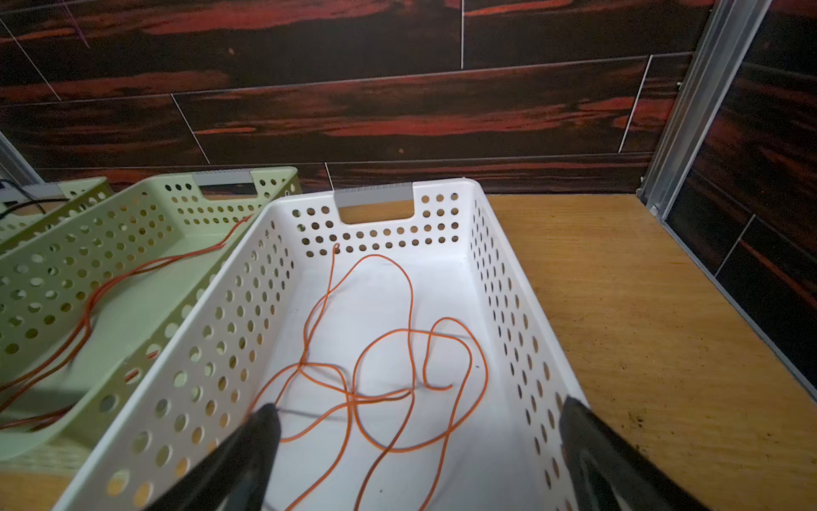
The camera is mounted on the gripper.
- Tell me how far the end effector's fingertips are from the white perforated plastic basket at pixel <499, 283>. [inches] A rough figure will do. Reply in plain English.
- The Euclidean distance from the gripper fingertips to the white perforated plastic basket at pixel <499, 283> is 5in.
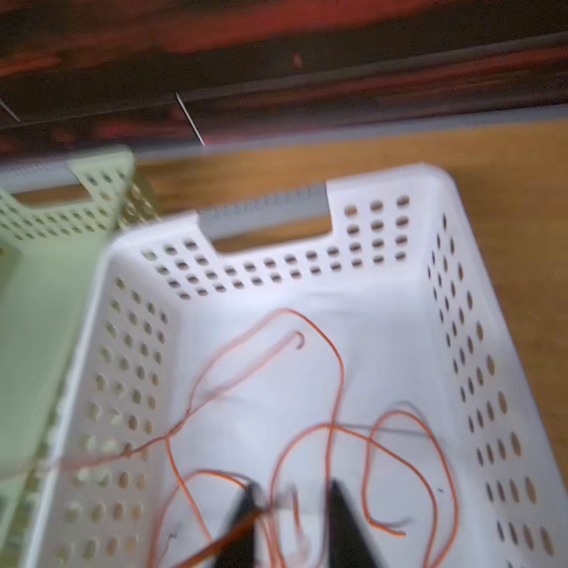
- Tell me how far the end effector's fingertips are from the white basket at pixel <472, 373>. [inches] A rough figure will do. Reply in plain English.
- The Euclidean distance from the gripper fingertips to the white basket at pixel <472, 373> is 5in.
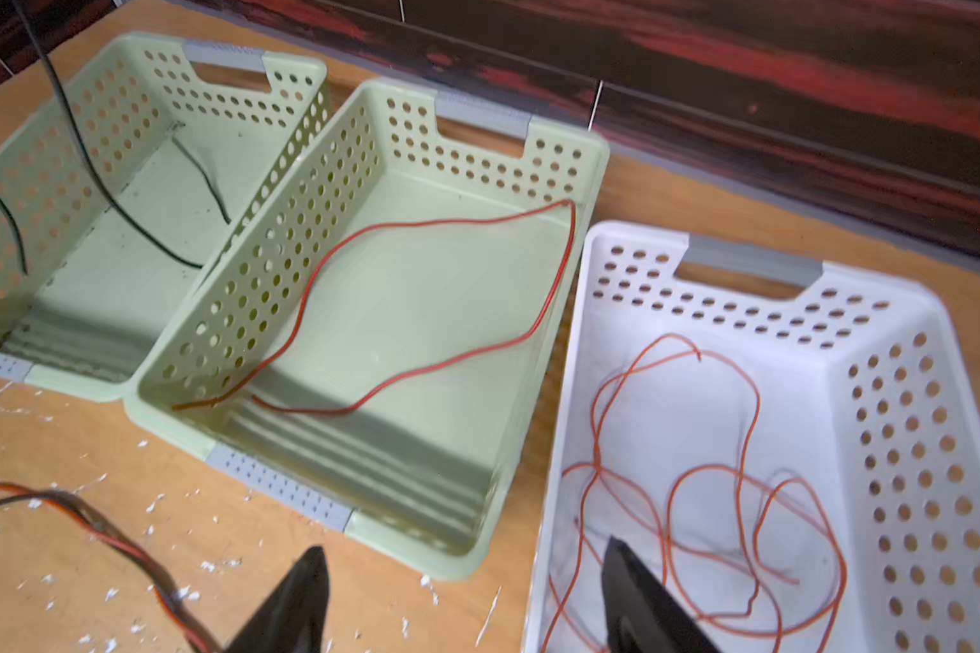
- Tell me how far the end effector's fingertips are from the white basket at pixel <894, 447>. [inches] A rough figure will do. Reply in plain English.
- The Euclidean distance from the gripper fingertips to the white basket at pixel <894, 447> is 12in.
